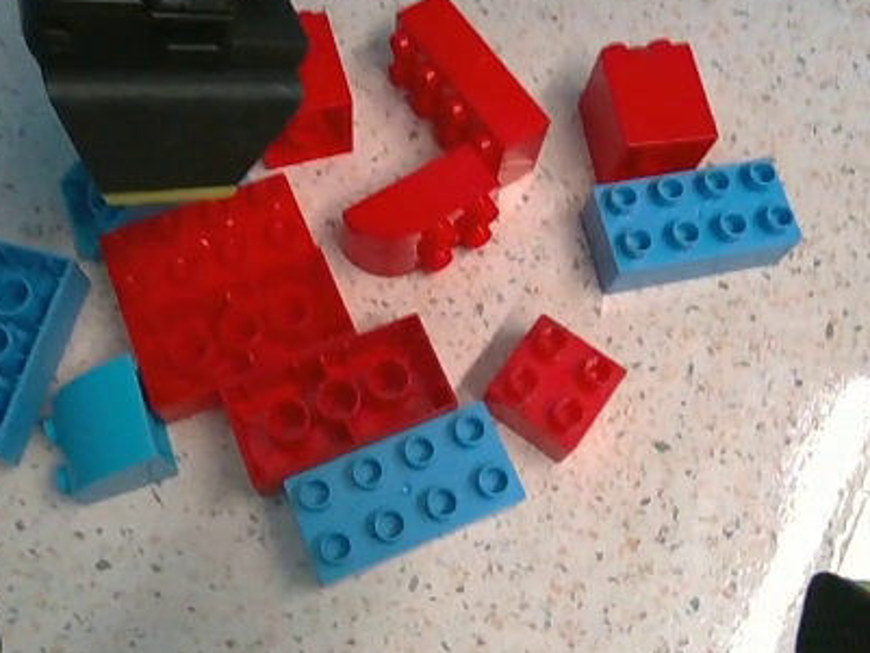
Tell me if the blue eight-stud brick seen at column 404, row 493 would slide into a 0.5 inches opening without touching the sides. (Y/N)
N
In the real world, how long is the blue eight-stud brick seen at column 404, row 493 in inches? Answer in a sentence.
The physical length of the blue eight-stud brick seen at column 404, row 493 comes to roughly 2.5 inches.
